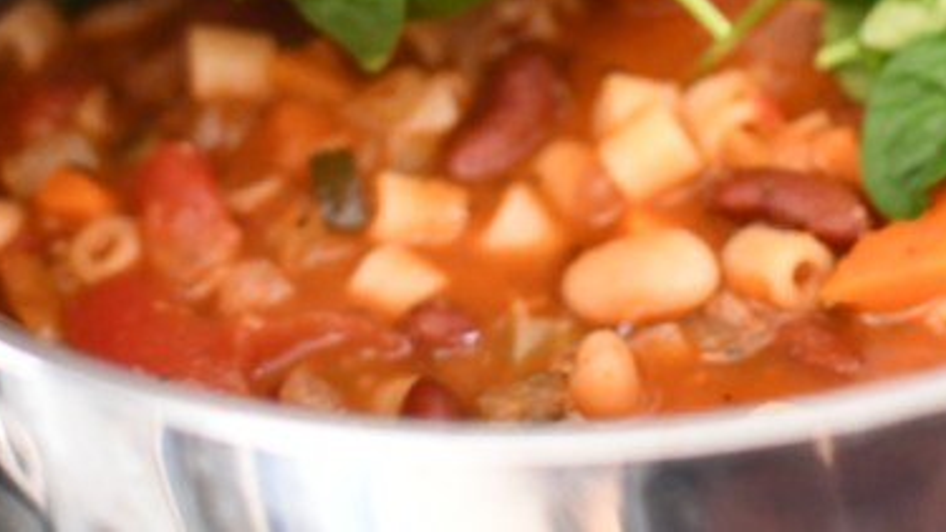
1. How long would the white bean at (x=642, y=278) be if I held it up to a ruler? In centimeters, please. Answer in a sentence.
The overall length of the white bean at (x=642, y=278) works out to 1.8 cm.
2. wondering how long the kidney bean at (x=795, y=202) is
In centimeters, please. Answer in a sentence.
Measured end to end, the kidney bean at (x=795, y=202) is approximately 1.8 cm.
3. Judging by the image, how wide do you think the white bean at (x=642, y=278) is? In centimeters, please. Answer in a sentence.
Side to side, the width of the white bean at (x=642, y=278) is about 1.0 cm.
